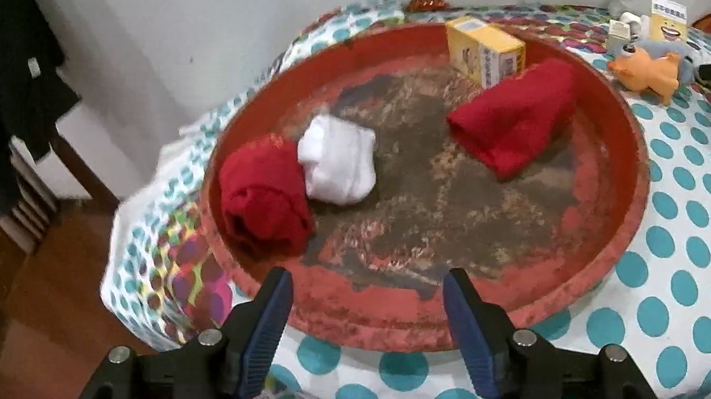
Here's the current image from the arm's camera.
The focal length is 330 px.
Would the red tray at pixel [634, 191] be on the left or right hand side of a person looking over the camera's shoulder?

right

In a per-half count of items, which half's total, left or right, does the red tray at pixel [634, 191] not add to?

left

